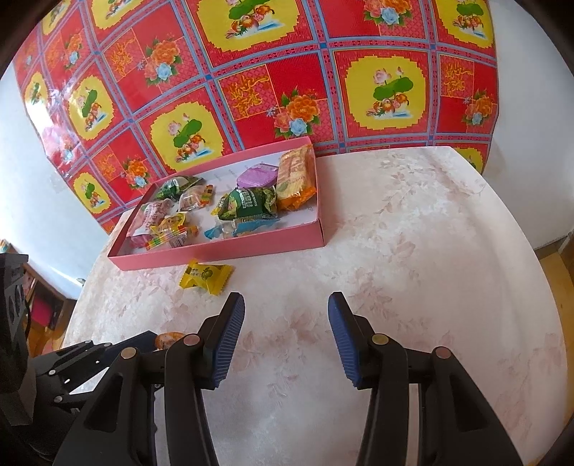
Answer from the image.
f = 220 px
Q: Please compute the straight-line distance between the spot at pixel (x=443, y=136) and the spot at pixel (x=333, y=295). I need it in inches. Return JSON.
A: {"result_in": 12.8}
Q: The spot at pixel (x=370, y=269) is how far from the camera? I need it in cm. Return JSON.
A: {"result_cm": 16.6}
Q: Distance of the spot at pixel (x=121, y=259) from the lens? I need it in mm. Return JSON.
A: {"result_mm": 219}
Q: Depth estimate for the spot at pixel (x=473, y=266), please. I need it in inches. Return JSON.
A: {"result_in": 5.2}
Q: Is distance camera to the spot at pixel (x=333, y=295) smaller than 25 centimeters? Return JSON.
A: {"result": true}
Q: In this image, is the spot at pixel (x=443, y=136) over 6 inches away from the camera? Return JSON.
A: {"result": true}
